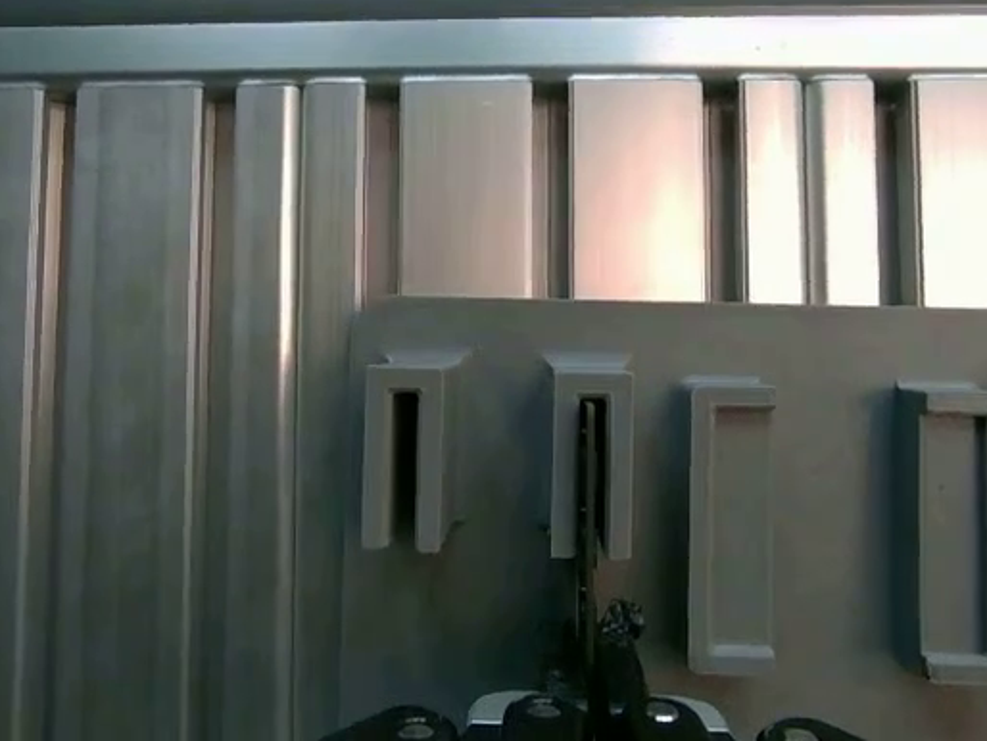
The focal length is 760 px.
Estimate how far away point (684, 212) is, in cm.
17.4
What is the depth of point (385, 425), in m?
0.147
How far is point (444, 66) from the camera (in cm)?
17.6
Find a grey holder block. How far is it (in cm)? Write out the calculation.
Location: (732, 406)
Endpoints: (729, 379), (729, 674)
Size in pixels = 674 - 379 = 295 px
Physical size: about 6.0 cm
Distance = focal length * physical size / size in pixels = 760 * 6.0 / 295 = 15.5 cm
